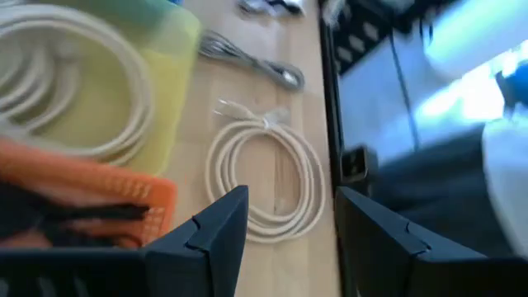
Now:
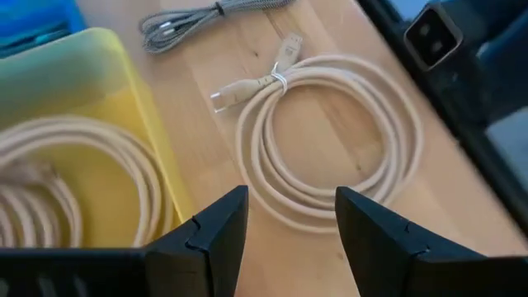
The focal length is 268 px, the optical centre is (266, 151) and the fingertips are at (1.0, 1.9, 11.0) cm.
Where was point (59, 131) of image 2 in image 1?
[106, 35]
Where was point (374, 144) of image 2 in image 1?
[292, 200]
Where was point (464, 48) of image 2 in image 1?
[366, 179]
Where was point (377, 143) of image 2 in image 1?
[295, 200]
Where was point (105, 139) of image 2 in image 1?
[136, 65]
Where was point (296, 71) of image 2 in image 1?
[276, 126]
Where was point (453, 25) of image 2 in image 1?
[367, 163]
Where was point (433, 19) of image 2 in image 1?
[359, 154]
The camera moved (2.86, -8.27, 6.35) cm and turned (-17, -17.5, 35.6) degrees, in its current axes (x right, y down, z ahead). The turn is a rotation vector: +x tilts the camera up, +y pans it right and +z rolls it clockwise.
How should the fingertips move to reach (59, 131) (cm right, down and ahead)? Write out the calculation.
Match in image 1: (106, 35)
Lens distortion: small
Corrected for the turn = (106, 35) rotated by (17, 17.5, -35.6) degrees = (130, 53)
Disparity in y = 53 − 131 = -78 px
Pixels from centre = 53 − 151 = -98 px
Depth = (focal length × move down − pixels from centre × move ahead) / disparity = (268 × (-8.27) − (-98) × 6.35) / (-78) = (-2216.36 − (-622.3)) / (-78) = -1594.06 / (-78) = 20.4 cm
Right of the camera ≈ -15.9 cm
Down from the camera ≈ -1.5 cm
From the fingertips = (right, down, depth) − fingertips = (-15.9, -1.5, 20.4) − (1.0, 1.9, 11.0) = (-16.9, -3.4, 9.4) cm
Between the fingers? no
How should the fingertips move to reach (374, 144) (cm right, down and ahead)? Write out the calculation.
Match in image 1: (292, 200)
Lens distortion: small
Corrected for the turn = (292, 200) rotated by (17, 17.5, -35.6) degrees = (376, 72)
Disparity in y = 72 − 144 = -72 px
Pixels from centre = 72 − 151 = -79 px
Depth = (focal length × move down − pixels from centre × move ahead) / disparity = (268 × (-8.27) − (-79) × 6.35) / (-72) = (-2216.36 − (-501.65)) / (-72) = -1714.71 / (-72) = 23.8 cm
Right of the camera = (x − centre x) × depth / focal length = (374 − 266) × 23.8 / 268 = 9.6 cm
Down from the camera = (y − centre y) × depth / focal length = (144 − 151) × 23.8 / 268 = -0.6 cm
From the fingertips = (right, down, depth) − fingertips = (9.6, -0.6, 23.8) − (1.0, 1.9, 11.0) = (8.6, -2.5, 12.8) cm
Between the fingers? no
